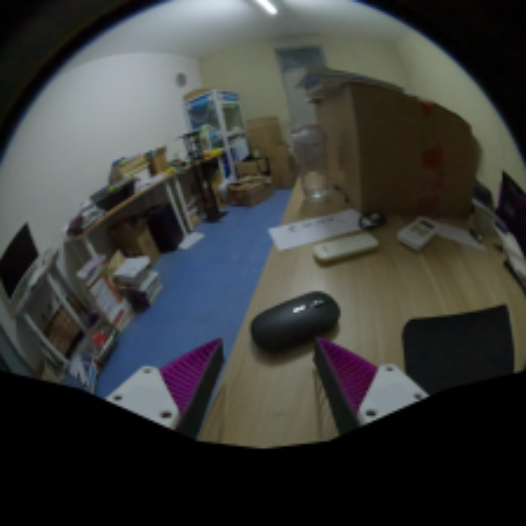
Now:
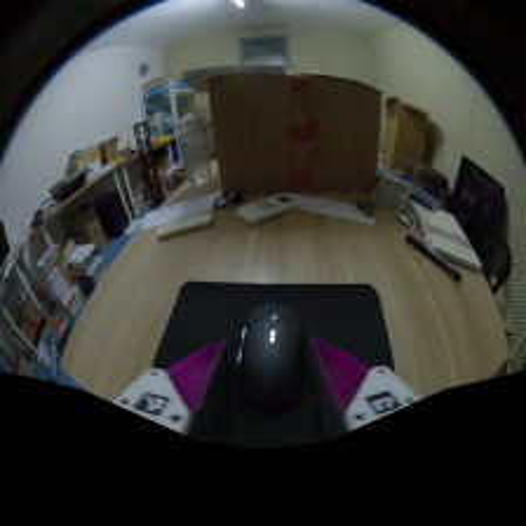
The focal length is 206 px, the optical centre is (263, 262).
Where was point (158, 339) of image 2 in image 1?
hidden
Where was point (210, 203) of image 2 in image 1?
[354, 223]
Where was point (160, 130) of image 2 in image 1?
[209, 142]
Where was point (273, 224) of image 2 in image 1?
[431, 251]
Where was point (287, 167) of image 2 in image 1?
[420, 191]
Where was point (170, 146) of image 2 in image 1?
[221, 160]
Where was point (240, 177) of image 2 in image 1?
[380, 196]
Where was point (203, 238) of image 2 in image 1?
[380, 265]
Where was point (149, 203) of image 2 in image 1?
[203, 217]
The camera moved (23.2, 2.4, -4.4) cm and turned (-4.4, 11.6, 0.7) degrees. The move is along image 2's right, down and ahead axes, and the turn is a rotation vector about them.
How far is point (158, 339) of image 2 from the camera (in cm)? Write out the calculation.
In image 1: hidden, so can't triangulate
Estimated depth ≈ 21.1 cm
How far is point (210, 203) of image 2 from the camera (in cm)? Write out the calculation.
In image 1: (354, 223)
Lens distortion: too large to triangulate
Estimated depth ≈ 47.6 cm
